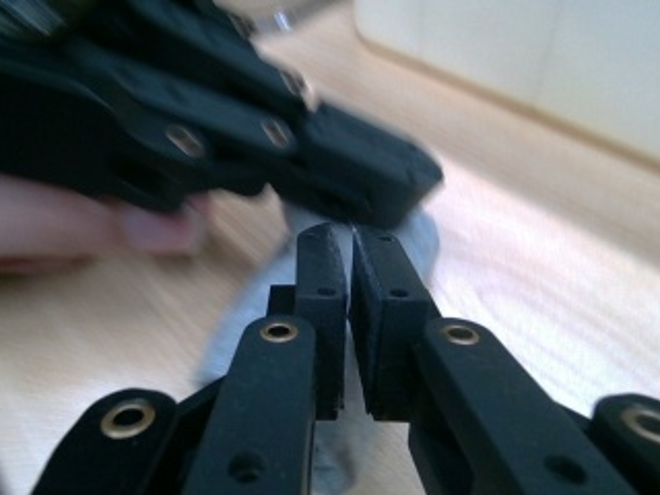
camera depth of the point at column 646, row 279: 14.3 centimetres
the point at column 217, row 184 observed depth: 9.7 centimetres
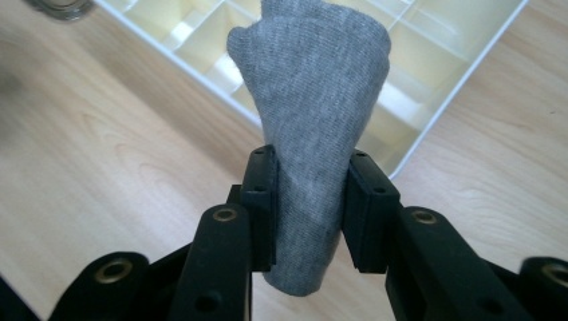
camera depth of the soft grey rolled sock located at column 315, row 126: 8.8 centimetres
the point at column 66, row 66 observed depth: 27.7 centimetres
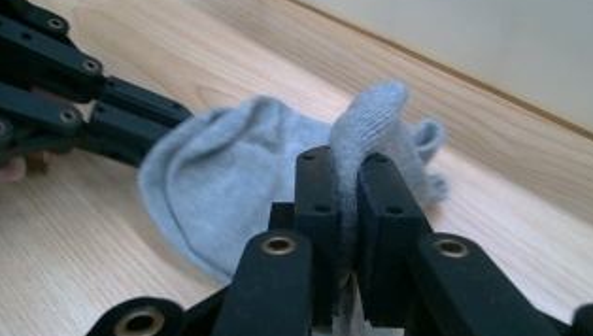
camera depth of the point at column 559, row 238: 15.0 centimetres
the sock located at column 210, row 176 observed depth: 16.3 centimetres
